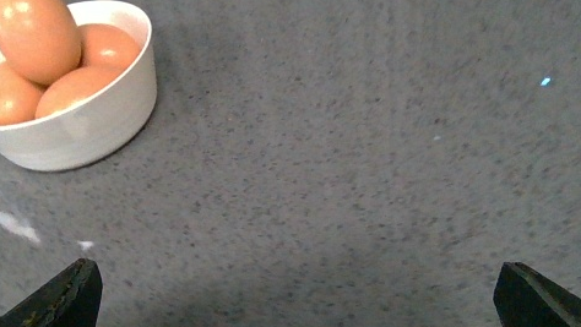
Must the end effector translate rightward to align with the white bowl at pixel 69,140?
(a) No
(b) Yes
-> (a)
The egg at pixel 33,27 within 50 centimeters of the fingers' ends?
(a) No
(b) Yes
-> (b)
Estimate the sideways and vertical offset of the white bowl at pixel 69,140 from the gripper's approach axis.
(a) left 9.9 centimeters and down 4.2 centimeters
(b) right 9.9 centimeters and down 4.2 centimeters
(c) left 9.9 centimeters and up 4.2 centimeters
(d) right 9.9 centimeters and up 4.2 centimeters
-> (a)
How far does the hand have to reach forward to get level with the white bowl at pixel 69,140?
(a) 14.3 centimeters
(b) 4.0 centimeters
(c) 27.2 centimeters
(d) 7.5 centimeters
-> (a)
